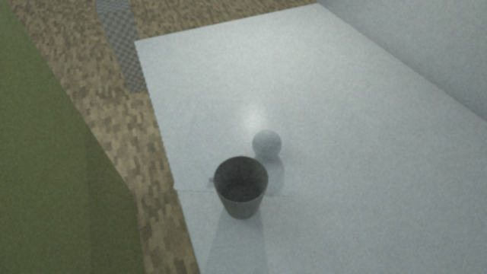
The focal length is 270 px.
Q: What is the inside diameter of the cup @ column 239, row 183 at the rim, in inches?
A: 4
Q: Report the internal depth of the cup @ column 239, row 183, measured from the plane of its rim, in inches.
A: 3
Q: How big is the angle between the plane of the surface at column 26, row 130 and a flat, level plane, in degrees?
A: 90
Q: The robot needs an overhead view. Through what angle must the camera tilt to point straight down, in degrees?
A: 41
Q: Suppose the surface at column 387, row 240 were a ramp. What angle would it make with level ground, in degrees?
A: 0
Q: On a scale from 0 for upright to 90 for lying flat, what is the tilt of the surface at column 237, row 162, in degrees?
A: 7
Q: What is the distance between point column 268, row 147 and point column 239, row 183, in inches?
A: 4
